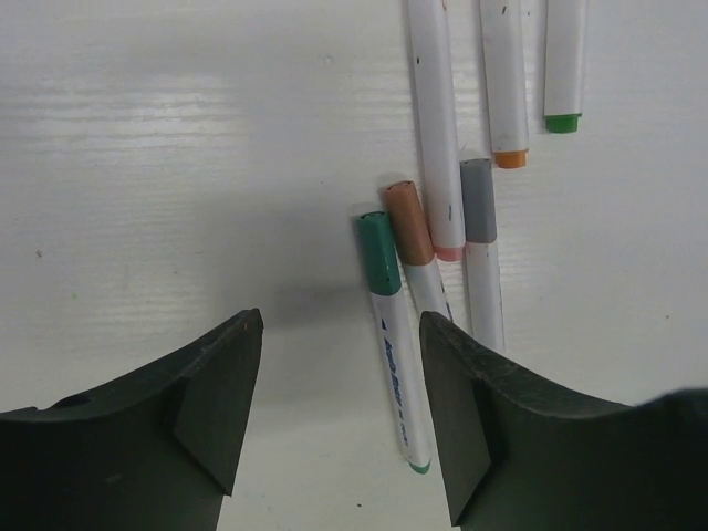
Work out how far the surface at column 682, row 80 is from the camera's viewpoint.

165mm

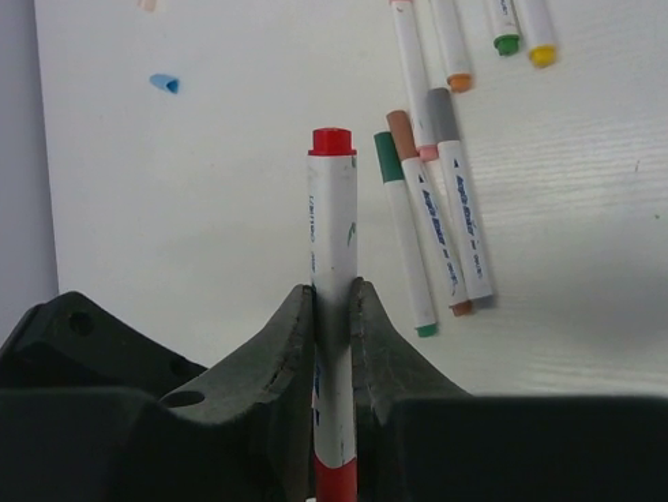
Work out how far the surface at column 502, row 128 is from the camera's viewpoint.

271mm

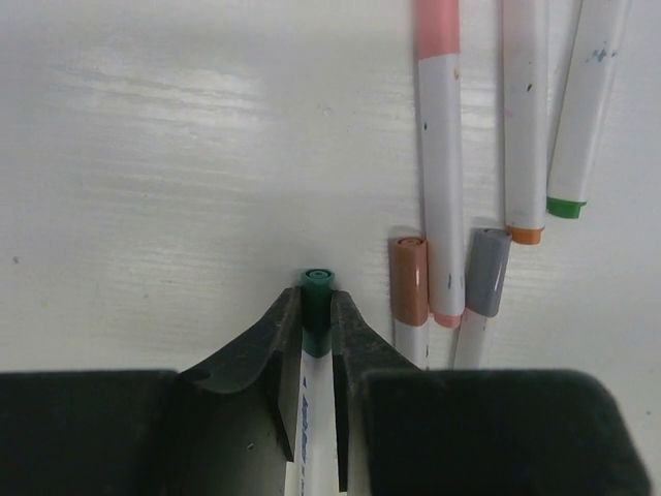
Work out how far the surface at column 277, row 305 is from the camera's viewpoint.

125mm

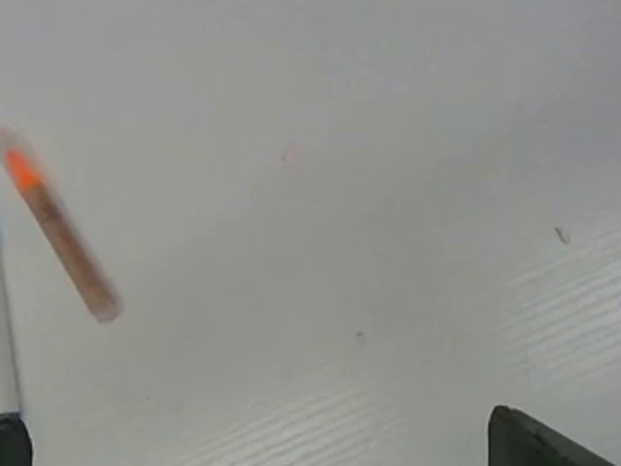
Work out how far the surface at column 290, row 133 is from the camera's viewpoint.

368mm

